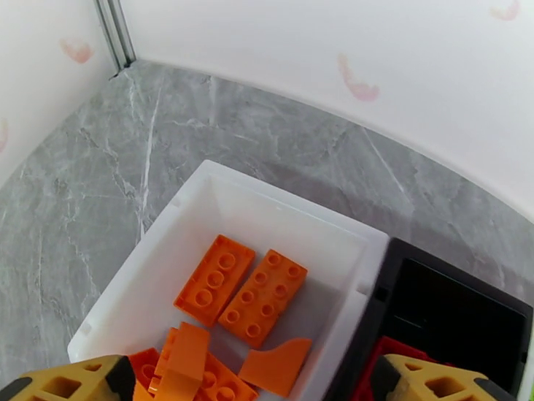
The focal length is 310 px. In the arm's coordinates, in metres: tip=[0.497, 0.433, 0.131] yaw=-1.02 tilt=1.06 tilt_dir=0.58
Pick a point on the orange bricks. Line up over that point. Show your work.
Orange bricks: pixel (242, 307)
Where the gripper would land: (261, 386)
Error right in the picture ≈ -0.012 m
Error up in the picture ≈ 0.054 m
Picture right, in the arm's axes = (cos(yaw), sin(yaw)) = (cos(-1.02), sin(-1.02)) = (0.523, -0.852)
Picture up, in the arm's axes = (-sin(yaw), cos(yaw)) = (0.852, 0.523)
Move = error right × picture right + error up × picture up = -0.012 × (0.523, -0.852) + 0.054 × (0.852, 0.523) = (0.040, 0.038) m
Target = tip + move = (0.497, 0.433) + (0.040, 0.038) = (0.537, 0.471) m
Distance to move = √(0.040² + 0.038²) = 0.055 m
Lined up before the move (within 0.02 m)? 0.055 ≥ 0.02, so no
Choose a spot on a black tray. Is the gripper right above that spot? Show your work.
Black tray: pixel (461, 313)
Where the gripper would land: (261, 386)
Error right in the picture ≈ 0.128 m
Error up in the picture ≈ 0.026 m
Picture right, in the arm's axes = (cos(yaw), sin(yaw)) = (cos(-1.02), sin(-1.02)) = (0.523, -0.852)
Picture up, in the arm's axes = (-sin(yaw), cos(yaw)) = (0.852, 0.523)
Move = error right × picture right + error up × picture up = 0.128 × (0.523, -0.852) + 0.026 × (0.852, 0.523) = (0.089, -0.095) m
Target = tip + move = (0.497, 0.433) + (0.089, -0.095) = (0.586, 0.338) m
Distance to move = √(0.089² + (-0.095)²) = 0.130 m
Lined up (within 0.02 m)? 0.130 ≥ 0.02, so no
